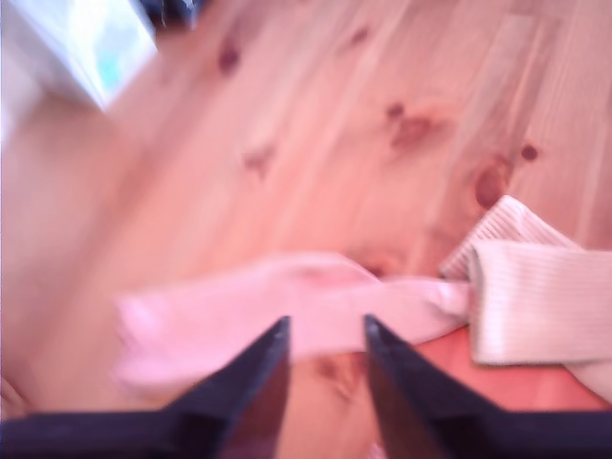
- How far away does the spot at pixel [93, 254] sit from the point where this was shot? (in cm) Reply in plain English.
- From the viewpoint of this photo, the spot at pixel [93, 254] is 42.5 cm away.
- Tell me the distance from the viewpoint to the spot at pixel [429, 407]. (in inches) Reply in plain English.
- The spot at pixel [429, 407] has a depth from the camera of 3.2 in.
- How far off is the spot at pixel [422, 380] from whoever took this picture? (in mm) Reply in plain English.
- The spot at pixel [422, 380] sits 91 mm from the camera.
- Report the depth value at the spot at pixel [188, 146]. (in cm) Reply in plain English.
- Seen from the camera, the spot at pixel [188, 146] lies at a depth of 46.3 cm.
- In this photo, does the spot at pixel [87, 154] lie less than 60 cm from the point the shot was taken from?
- yes
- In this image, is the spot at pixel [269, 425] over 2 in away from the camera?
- yes
